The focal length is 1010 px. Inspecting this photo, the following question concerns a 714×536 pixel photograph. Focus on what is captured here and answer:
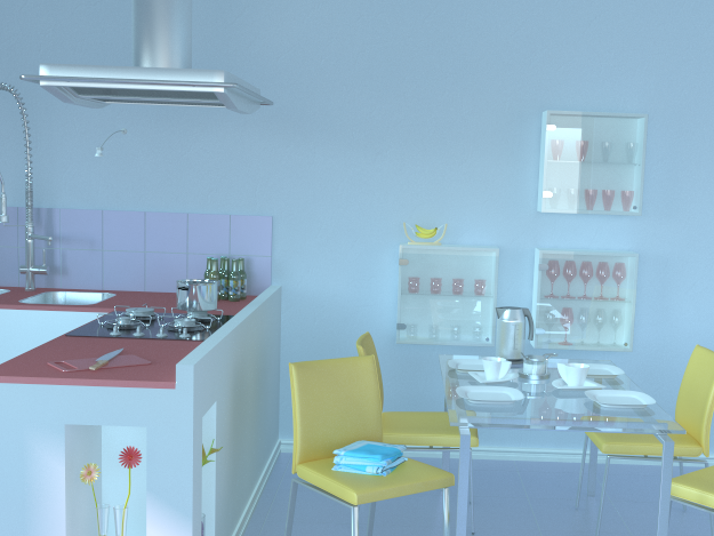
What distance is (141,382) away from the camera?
9.25 ft

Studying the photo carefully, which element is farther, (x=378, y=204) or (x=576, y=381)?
(x=378, y=204)

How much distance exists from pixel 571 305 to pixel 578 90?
98 cm

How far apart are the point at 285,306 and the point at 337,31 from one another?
1284mm

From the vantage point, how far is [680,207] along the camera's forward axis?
15.2 ft

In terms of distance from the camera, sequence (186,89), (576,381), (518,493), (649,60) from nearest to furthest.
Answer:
(186,89)
(576,381)
(518,493)
(649,60)

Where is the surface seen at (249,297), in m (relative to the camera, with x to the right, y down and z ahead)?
(-0.49, 0.14, 4.68)

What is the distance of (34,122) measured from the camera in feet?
15.6

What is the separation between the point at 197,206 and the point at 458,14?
4.86 ft

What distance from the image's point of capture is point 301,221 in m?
4.73

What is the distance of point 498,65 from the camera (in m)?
4.62

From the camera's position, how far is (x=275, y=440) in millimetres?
4729

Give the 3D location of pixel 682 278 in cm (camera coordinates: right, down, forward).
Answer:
(152, 5, 467)

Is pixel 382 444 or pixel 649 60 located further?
pixel 649 60

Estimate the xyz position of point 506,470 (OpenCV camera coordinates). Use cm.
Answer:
(69, 93, 461)

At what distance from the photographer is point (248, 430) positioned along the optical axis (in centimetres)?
386

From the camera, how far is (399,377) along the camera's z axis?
4.78m

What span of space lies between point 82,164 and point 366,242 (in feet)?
4.43

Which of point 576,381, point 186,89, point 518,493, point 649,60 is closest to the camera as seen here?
point 186,89

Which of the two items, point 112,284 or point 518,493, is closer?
point 518,493

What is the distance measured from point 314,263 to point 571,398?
65.3 inches

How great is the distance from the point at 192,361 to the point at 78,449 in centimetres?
45

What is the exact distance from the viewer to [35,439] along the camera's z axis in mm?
2849
